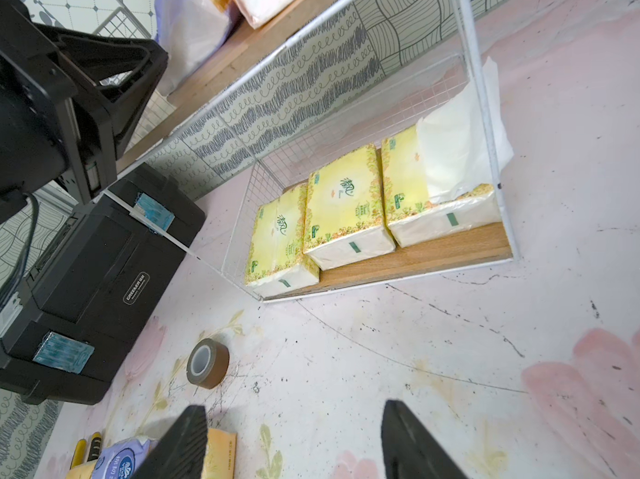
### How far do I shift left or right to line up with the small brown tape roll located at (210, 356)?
left 10.9 centimeters

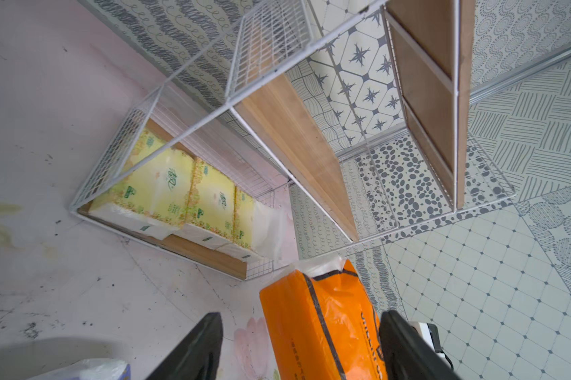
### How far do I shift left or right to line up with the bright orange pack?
right 1.7 centimeters

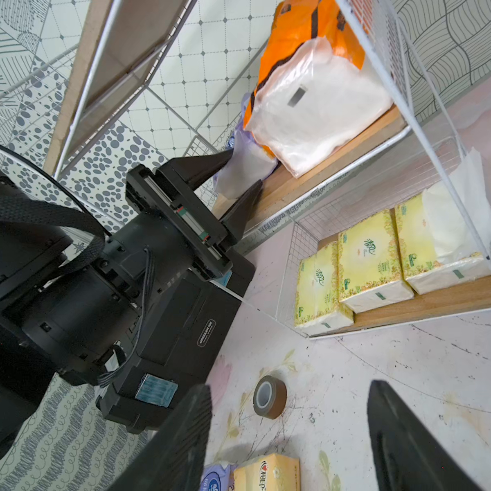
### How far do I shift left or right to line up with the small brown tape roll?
left 2.9 centimeters

